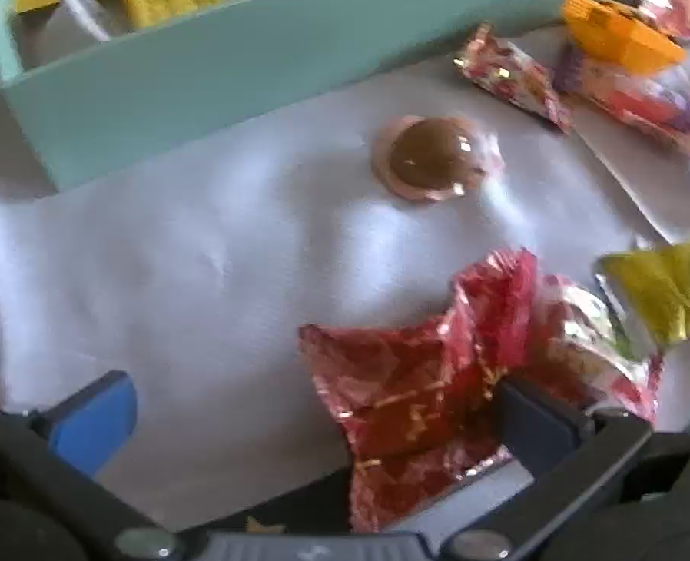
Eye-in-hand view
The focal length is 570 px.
Prompt: Between the point at (58, 328) and the point at (358, 414), which is at greater depth?
Options: the point at (358, 414) | the point at (58, 328)
Response: the point at (58, 328)

Prompt: Range to the point at (479, 379)?
Options: 5.6 inches | 11.0 inches
Response: 5.6 inches

Prompt: How far does the point at (478, 420) sit from the point at (177, 452)?
Options: 4.7 inches | 3.3 inches
Response: 3.3 inches

Prompt: What's the straight distance from the point at (181, 445) over to the point at (358, 414)?
Options: 9.2 inches | 2.3 inches | 4.6 inches
Response: 2.3 inches

Prompt: Are the camera and the point at (177, 452) separated by more than 8 inches?
Options: Yes | No
Response: No

Prompt: Taking depth into account, what's the distance between the point at (8, 406) and the point at (58, 328)?
Options: 1.9 inches | 1.2 inches | 0.7 inches
Response: 1.2 inches

Prompt: Need depth of the point at (181, 445) from the camera.
Options: 6.2 inches | 11.2 inches
Response: 6.2 inches

Prompt: The point at (478, 420) is how far from the camera?
Options: 22.1 inches | 5.4 inches | 8.6 inches | 13.8 inches
Response: 5.4 inches

